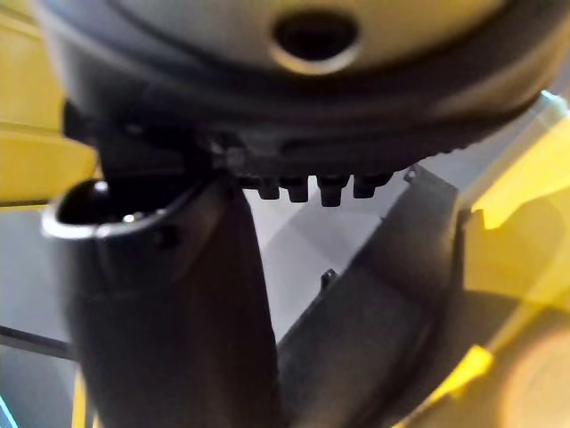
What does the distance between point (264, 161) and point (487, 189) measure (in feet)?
0.448

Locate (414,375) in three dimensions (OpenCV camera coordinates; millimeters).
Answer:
(50, 63, 109)

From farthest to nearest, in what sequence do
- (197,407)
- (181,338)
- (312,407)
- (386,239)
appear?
(386,239) > (312,407) > (197,407) > (181,338)

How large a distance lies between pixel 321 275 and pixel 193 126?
0.130 m

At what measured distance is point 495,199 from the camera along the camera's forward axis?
128mm

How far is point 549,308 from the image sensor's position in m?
0.090

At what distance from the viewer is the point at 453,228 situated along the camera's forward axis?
0.145m

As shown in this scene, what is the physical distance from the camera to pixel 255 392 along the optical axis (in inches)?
3.65

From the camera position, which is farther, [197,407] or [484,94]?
[197,407]

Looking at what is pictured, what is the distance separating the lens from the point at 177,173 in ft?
0.161

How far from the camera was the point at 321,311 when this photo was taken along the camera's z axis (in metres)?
0.135

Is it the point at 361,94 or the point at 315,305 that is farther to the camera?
the point at 315,305

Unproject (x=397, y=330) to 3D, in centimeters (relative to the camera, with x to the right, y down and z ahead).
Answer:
(5.1, 5.2, 12.7)

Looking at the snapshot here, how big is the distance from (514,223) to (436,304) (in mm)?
48

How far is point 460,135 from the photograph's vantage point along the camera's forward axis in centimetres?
6.0

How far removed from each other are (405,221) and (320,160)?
0.366 feet

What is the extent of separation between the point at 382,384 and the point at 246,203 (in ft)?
0.338

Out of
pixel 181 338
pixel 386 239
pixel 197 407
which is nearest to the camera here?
pixel 181 338

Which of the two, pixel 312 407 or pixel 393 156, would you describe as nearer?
pixel 393 156

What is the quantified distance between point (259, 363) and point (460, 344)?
0.282 ft

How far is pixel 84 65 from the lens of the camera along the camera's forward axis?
1.95 inches

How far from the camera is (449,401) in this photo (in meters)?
0.090

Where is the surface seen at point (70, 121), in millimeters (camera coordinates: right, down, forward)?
(-71, -32, 86)
